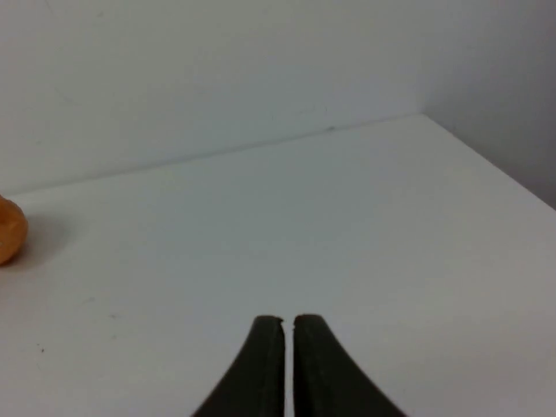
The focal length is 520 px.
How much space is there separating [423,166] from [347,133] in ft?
0.386

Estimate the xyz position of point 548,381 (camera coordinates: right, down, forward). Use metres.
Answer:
(0.148, 0.095, 0.290)

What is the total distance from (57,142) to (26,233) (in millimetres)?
147

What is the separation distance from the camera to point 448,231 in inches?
16.52

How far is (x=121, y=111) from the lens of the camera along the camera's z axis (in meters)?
0.556

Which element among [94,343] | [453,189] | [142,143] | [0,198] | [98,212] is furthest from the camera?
[142,143]

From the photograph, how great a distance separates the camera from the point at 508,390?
0.288 m

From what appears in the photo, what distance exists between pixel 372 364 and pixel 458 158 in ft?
0.917

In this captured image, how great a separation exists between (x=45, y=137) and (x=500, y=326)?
18.46 inches

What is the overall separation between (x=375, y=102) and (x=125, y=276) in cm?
35.1

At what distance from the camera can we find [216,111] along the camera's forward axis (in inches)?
22.74

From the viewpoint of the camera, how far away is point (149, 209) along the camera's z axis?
20.04 inches

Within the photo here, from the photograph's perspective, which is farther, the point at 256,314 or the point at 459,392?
the point at 256,314

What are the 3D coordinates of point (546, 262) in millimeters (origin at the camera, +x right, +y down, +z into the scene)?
(190, 38, 376)

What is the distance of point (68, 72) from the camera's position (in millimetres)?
525

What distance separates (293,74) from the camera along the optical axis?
0.573 meters

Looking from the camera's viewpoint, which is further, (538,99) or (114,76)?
(538,99)

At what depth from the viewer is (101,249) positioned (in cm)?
45.7

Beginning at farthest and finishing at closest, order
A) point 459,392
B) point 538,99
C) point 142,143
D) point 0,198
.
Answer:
point 538,99
point 142,143
point 0,198
point 459,392

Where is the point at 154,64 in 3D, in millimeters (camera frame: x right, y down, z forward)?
(-125, -147, 538)

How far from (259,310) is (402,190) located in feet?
0.630

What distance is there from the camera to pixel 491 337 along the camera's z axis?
1.056 feet

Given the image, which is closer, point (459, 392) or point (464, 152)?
point (459, 392)
